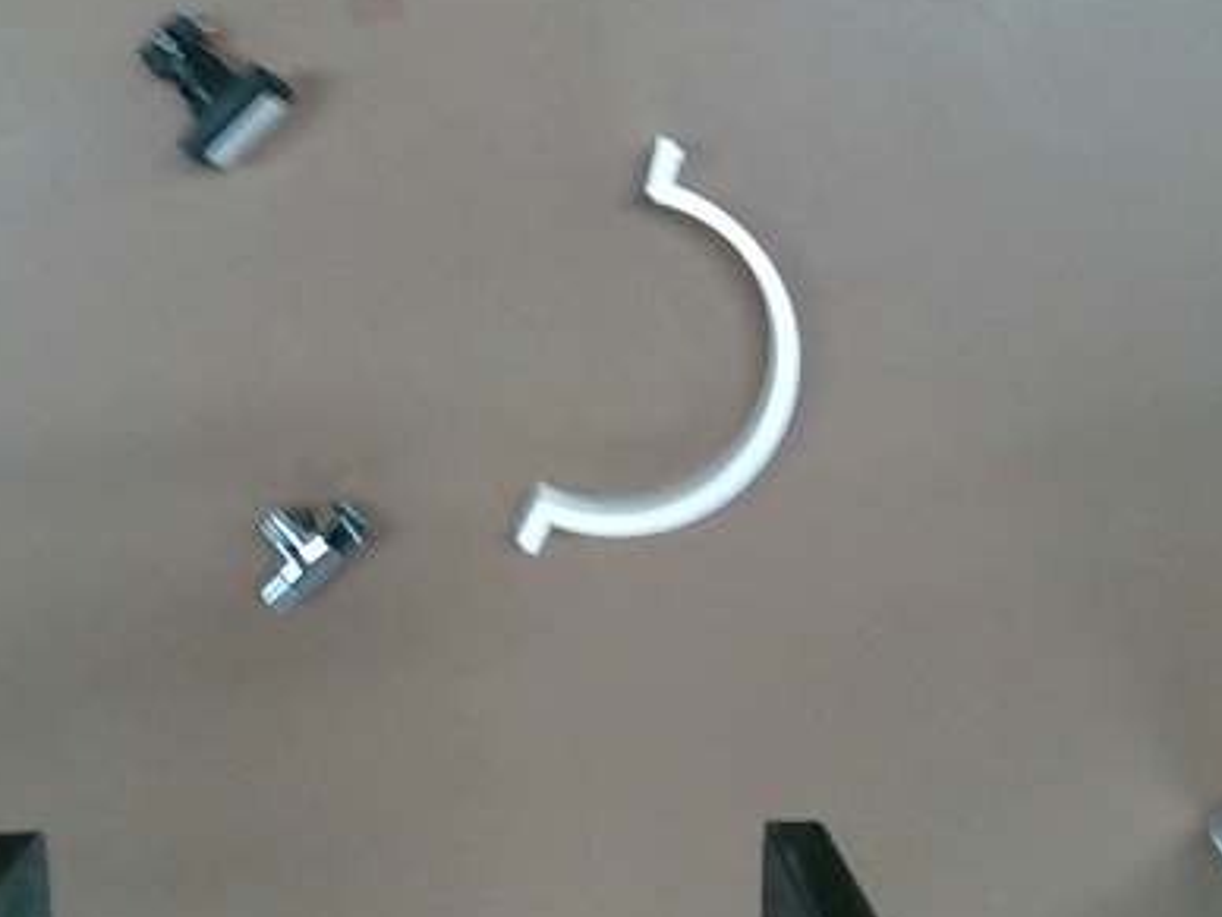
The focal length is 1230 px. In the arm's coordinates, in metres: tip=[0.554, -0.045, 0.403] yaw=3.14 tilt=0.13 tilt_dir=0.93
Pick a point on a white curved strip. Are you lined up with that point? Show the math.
White curved strip: pixel (552, 508)
Where the gripper would land: (532, 362)
Offset right in the picture: about 0.009 m
Offset up in the picture: about -0.066 m
Picture right, in the arm's axes = (cos(yaw), sin(yaw)) = (cos(3.14), sin(3.14)) = (-1.000, 0.002)
Picture up, in the arm's axes = (-sin(yaw), cos(yaw)) = (-0.002, -1.000)
Move = offset right * picture right + offset up * picture up = 0.009 * (-1.000, 0.002) + (-0.066) * (-0.002, -1.000) = (-0.009, 0.066) m
New position = tip + move = (0.554, -0.045) + (-0.009, 0.066) = (0.545, 0.021) m
Distance to move = sqrt((-0.009)^2 + 0.066^2) = 0.067 m
Lined up (within 0.02 m)? 0.067 >= 0.02, so no
